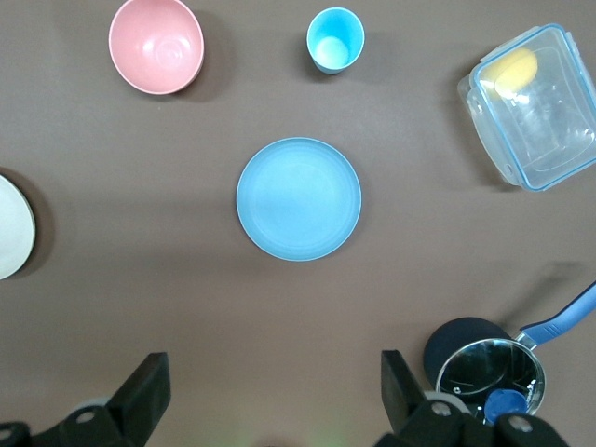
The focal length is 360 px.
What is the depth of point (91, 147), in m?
0.587
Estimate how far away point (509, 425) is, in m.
0.095
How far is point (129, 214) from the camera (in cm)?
60.8
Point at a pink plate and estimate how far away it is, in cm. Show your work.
Pixel: (155, 34)
Edge pixels: (109, 47), (203, 47)
Apparent span = 203 - 109 = 94 px
Physical span ≈ 13.3 cm
Distance from the camera = focal length * physical span / apparent span = 360 * 13.3 / 94 = 50.9 cm
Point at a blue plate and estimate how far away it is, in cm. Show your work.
Pixel: (299, 197)
Edge pixels: (237, 199), (360, 199)
Apparent span = 360 - 237 = 123 px
Physical span ≈ 20.2 cm
Distance from the camera = focal length * physical span / apparent span = 360 * 20.2 / 123 = 59.1 cm
